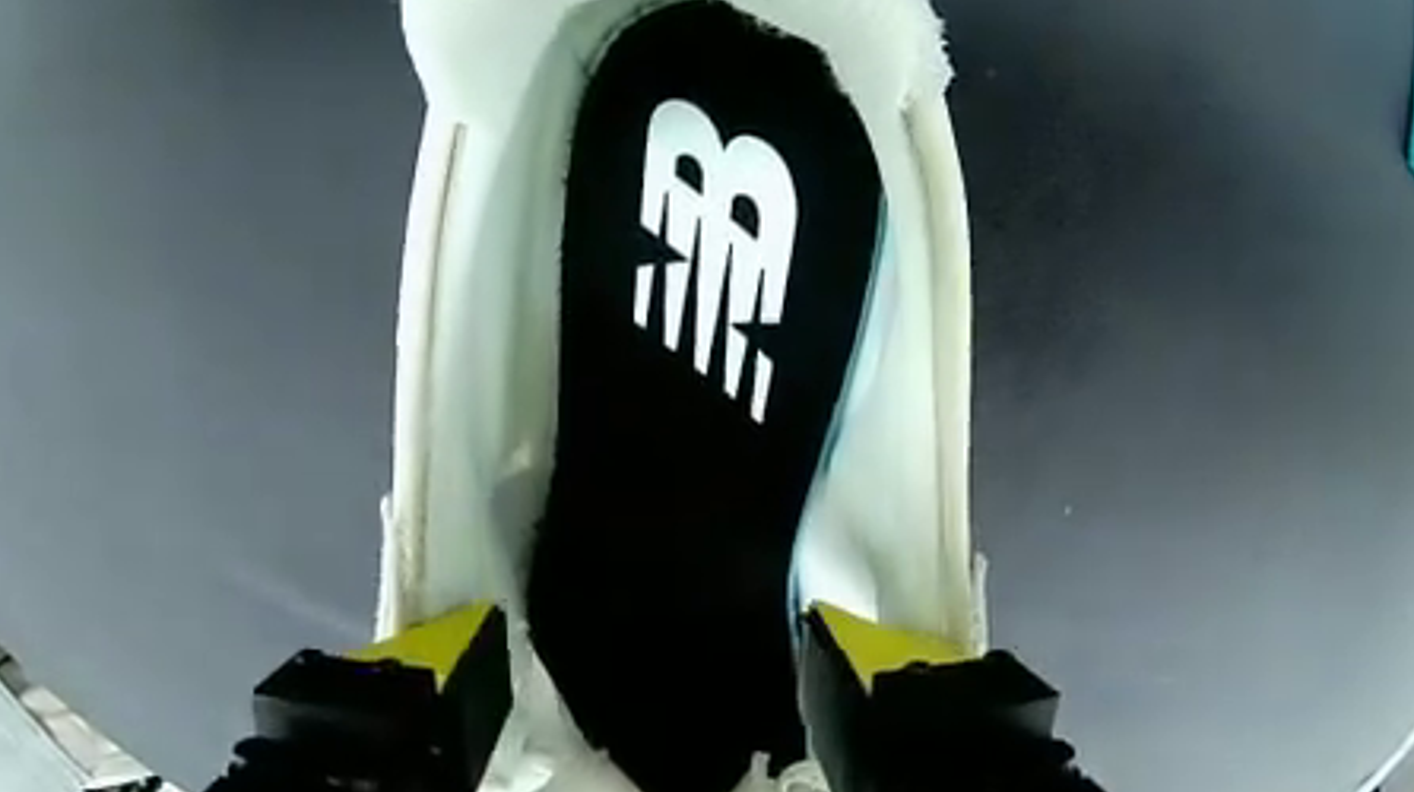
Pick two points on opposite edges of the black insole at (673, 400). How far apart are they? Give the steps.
Real size: about 5.5 cm
Endpoints: (560, 388), (831, 419)
Size in pixels = sqrt((831 - 560)^2 + (419 - 388)^2) = 273 px
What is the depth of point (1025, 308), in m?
0.157
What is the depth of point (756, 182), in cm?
11.3
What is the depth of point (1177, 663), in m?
0.200
